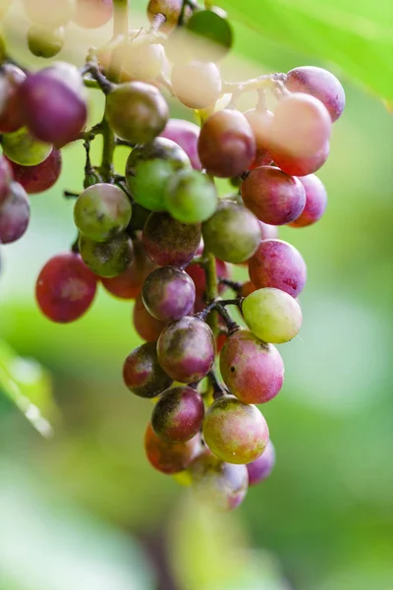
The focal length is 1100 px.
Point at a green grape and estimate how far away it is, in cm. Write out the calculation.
Pixel: (153, 171)
Opposite edges: (139, 203), (169, 140)
Size in pixels = √((169 - 139)² + (203 - 140)²) = 70 px
Actual size ≈ 1.7 cm
Distance from the camera = focal length · actual size / size in pixels = 1100 · 1.7 / 70 = 26.7 cm
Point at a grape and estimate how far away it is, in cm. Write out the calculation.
Pixel: (52, 108)
Opposite edges: (31, 74), (72, 140)
Size in pixels = √((72 - 31)² + (140 - 74)²) = 78 px
Actual size ≈ 1.7 cm
Distance from the camera = focal length · actual size / size in pixels = 1100 · 1.7 / 78 = 24.0 cm
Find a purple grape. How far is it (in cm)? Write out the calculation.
Pixel: (187, 349)
Opposite edges: (184, 383), (190, 316)
Size in pixels = √((190 - 184)² + (383 - 316)²) = 67 px
Actual size ≈ 1.7 cm
Distance from the camera = focal length · actual size / size in pixels = 1100 · 1.7 / 67 = 27.9 cm
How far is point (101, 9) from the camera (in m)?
0.286
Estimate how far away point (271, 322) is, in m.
0.288
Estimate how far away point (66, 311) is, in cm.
33.6
